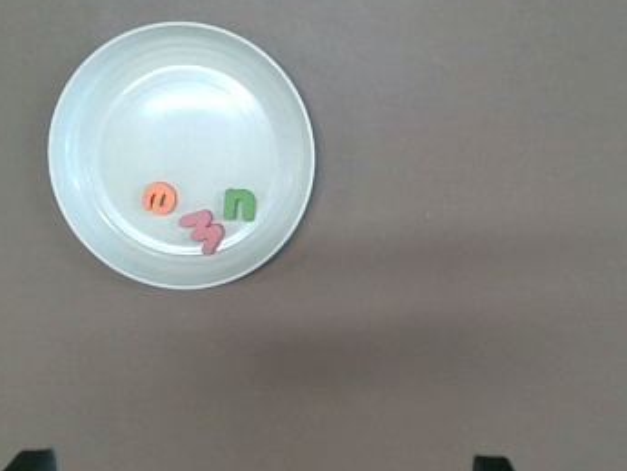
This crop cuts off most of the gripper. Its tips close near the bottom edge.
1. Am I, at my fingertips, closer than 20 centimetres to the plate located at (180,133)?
no
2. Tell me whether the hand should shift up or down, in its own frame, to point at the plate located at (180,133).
up
